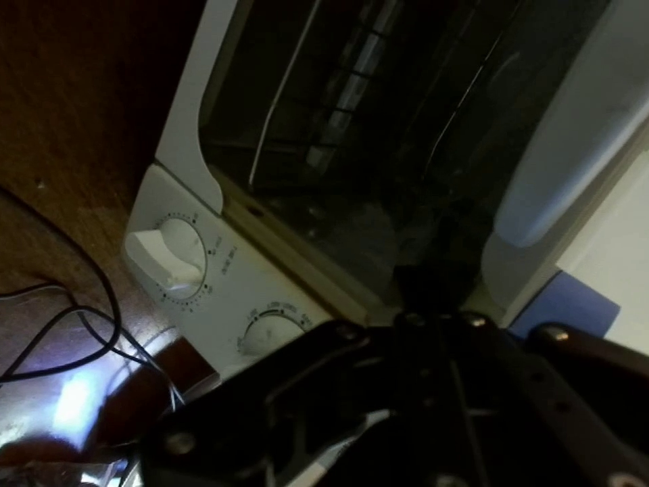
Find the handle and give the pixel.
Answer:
(597, 122)

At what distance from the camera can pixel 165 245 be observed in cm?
24.4

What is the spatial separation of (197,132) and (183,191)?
29 millimetres

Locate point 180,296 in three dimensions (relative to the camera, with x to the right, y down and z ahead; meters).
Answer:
(-0.071, 0.026, 0.246)

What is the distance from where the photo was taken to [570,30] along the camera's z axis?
35.9cm

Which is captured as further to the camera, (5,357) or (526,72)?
(526,72)

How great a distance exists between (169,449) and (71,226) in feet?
0.717

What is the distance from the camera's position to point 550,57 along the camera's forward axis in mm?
367

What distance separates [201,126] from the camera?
243 mm

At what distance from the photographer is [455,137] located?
403 millimetres

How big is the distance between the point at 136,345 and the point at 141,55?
224 mm

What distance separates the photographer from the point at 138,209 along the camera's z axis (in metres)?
0.256

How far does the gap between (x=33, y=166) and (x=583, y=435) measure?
242 mm

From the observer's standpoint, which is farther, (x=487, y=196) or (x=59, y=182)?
(x=487, y=196)

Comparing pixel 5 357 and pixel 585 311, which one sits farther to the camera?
pixel 5 357

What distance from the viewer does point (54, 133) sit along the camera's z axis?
0.228 meters

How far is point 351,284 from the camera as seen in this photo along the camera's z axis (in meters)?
0.209

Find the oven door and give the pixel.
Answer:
[401, 136]

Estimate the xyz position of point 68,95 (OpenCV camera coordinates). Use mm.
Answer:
(-115, -67, 222)
